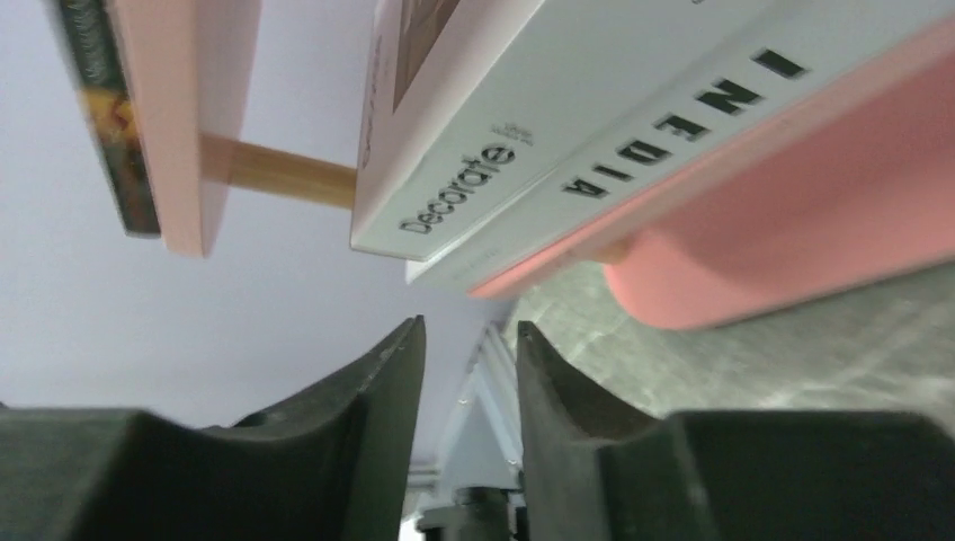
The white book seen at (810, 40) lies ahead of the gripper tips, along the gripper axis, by 1.3 inches.
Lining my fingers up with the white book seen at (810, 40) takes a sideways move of 3.2 inches to the right.
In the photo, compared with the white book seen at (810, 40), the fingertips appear lower.
